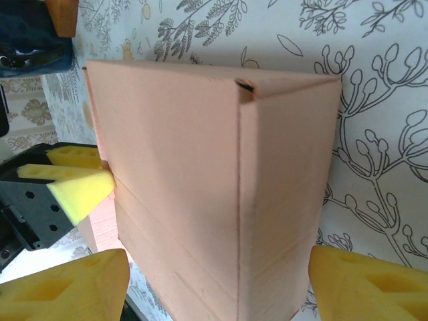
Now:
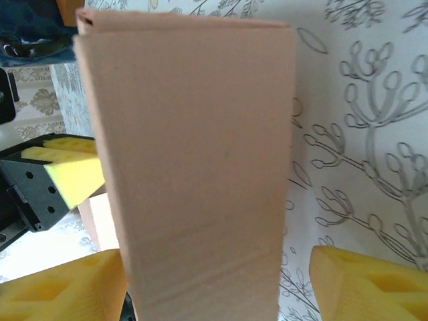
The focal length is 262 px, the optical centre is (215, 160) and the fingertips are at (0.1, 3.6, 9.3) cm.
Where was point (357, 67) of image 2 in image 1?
[328, 67]
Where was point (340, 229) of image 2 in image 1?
[322, 211]
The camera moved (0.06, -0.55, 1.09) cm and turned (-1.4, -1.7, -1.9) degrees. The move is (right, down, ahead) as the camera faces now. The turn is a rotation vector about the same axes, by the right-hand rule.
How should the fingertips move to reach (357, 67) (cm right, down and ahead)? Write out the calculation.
In image 1: (328, 67)
Lens distortion: small
With the camera's turn undone = (328, 67) rotated by (1.4, 1.7, 1.9) degrees = (342, 62)
Shift in x = 342 - 357 = -15 px
Pixels from centre = 342 - 215 = 127 px
Depth = (focal length × move right - pixels from centre × move ahead) / shift = (262 × 0.06 - 127 × 1.09) / (-15) = (15.72 - 138.43) / (-15) = -122.71 / (-15) = 8.2 cm
Right of the camera = (x - centre x) × depth / focal length = (357 - 215) × 8.2 / 262 = 4.4 cm
Down from the camera = (y - centre y) × depth / focal length = (67 - 160) × 8.2 / 262 = -2.9 cm
Offset = (right, down, depth) - fingertips = (4.4, -2.9, 8.2) - (0.1, 3.6, 9.3) = (4.3, -6.5, -1.1) cm
Would closing now pinch that exact spot? no
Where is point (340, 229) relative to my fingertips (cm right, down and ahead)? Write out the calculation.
In image 1: (322, 211)
Lens distortion: small
With the camera's turn undone = (322, 211) rotated by (1.4, 1.7, 1.9) degrees = (329, 209)
Shift in y = 209 - 229 = -20 px
Pixels from centre = 209 - 160 = 49 px
Depth = (focal length × move down - pixels from centre × move ahead) / shift = (262 × (-0.55) - 49 × 1.09) / (-20) = (-144.1 - 53.41) / (-20) = -197.51 / (-20) = 9.9 cm
Right of the camera = (x - centre x) × depth / focal length = (340 - 215) × 9.9 / 262 = 4.7 cm
Down from the camera = (y - centre y) × depth / focal length = (229 - 160) × 9.9 / 262 = 2.6 cm
Offset = (right, down, depth) - fingertips = (4.7, 2.6, 9.9) - (0.1, 3.6, 9.3) = (4.6, -1.0, 0.6) cm
Would closing now pinch that exact spot? maybe
